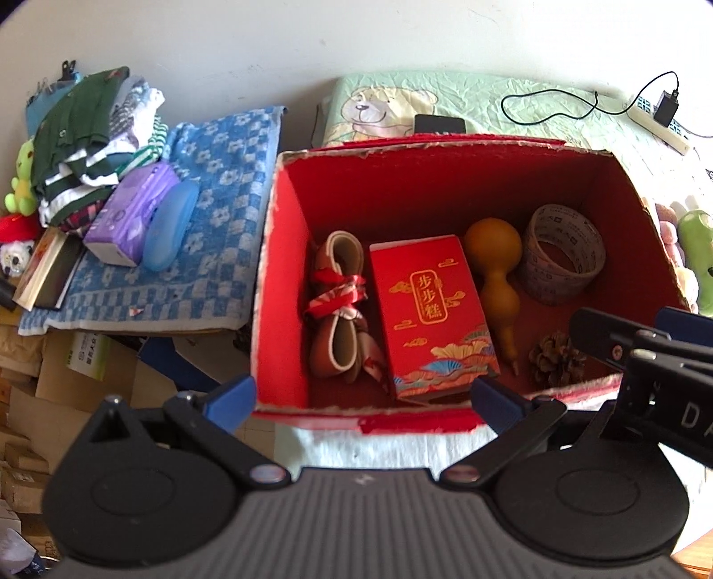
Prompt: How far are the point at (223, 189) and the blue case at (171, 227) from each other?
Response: 0.097 m

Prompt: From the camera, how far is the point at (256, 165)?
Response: 0.438 m

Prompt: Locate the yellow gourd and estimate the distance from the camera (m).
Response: (495, 276), 0.275 m

